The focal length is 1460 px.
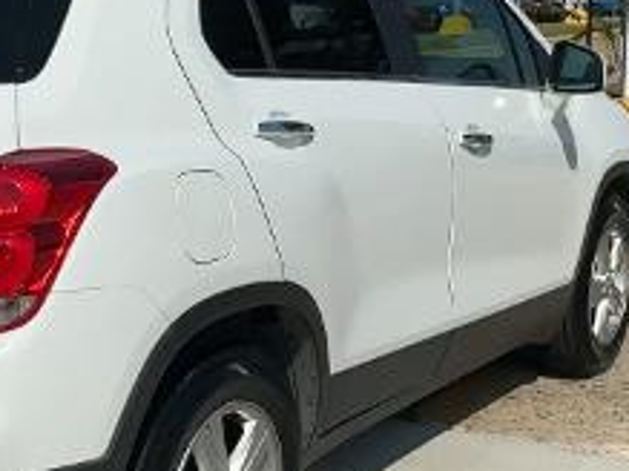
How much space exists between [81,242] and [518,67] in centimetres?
248

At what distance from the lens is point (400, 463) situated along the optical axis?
4636 millimetres

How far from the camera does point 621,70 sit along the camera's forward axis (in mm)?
18944

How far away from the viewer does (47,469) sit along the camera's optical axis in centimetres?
276

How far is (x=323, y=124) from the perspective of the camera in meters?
3.58

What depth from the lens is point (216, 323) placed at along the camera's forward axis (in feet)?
10.3

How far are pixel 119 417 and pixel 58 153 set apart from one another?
1.76ft

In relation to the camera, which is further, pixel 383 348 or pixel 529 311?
pixel 529 311

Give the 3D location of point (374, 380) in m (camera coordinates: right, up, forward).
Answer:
(0.16, -0.38, 3.90)

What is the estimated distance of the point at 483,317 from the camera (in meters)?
4.50

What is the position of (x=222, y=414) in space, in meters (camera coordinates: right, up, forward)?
(-0.20, -0.40, 3.22)

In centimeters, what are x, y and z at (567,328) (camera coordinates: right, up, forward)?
(91, -34, 543)

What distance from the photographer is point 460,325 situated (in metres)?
4.34

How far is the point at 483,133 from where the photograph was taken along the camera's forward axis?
4421mm

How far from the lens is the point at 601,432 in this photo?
199 inches

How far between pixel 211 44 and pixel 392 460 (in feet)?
6.03

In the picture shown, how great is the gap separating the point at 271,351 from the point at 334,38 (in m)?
0.90

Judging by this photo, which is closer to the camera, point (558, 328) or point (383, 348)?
point (383, 348)

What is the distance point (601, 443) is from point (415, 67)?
1543mm

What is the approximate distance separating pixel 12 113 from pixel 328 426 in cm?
134

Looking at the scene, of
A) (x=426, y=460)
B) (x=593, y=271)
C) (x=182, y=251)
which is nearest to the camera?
(x=182, y=251)

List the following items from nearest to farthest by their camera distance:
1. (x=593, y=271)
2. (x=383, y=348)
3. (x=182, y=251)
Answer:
(x=182, y=251) < (x=383, y=348) < (x=593, y=271)
